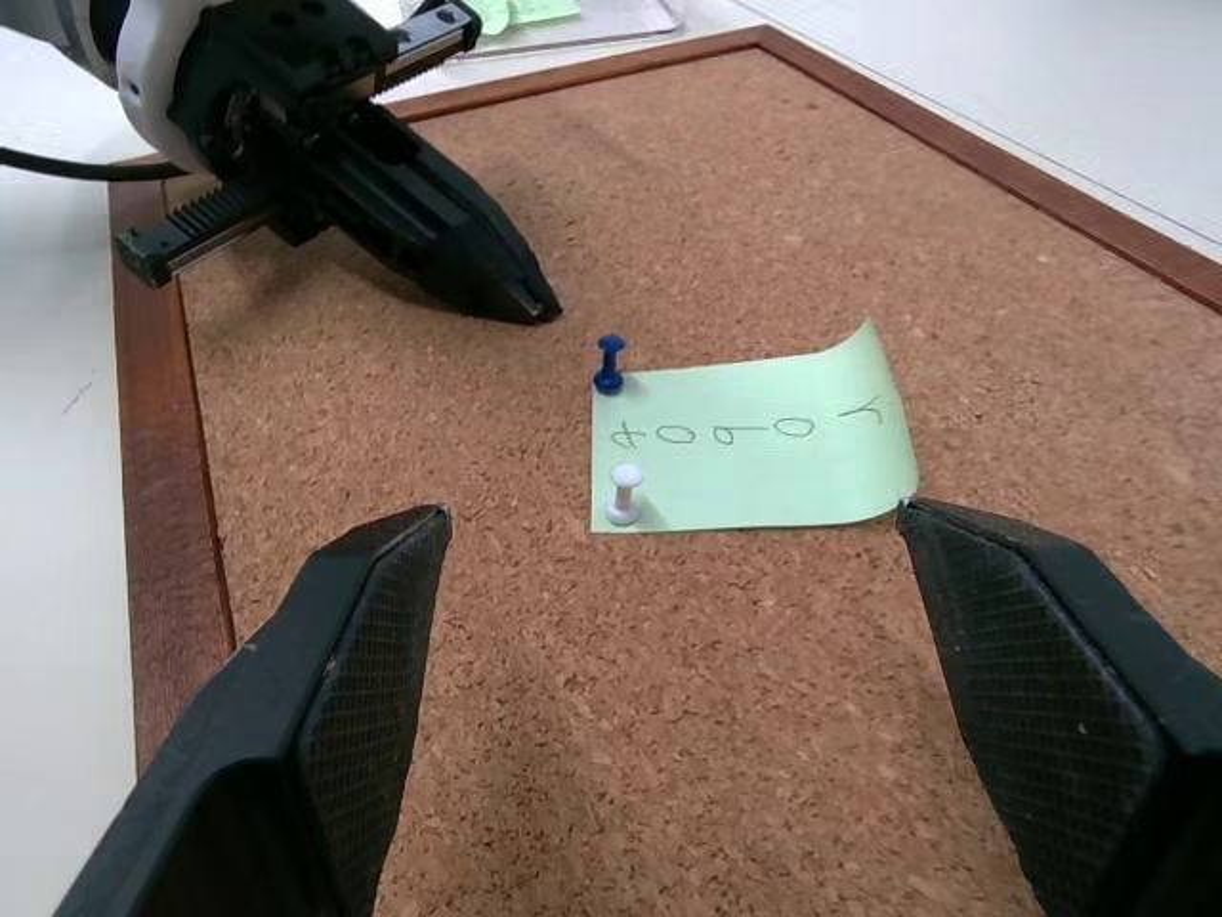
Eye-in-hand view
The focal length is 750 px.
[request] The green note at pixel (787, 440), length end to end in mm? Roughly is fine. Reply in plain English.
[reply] The longest side of the green note at pixel (787, 440) is approximately 75 mm.
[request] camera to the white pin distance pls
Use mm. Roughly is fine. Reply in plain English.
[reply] The depth at the white pin is 159 mm.
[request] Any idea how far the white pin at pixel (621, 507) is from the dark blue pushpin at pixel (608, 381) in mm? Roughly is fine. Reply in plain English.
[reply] The straight-line distance between the white pin at pixel (621, 507) and the dark blue pushpin at pixel (608, 381) is 40 mm.
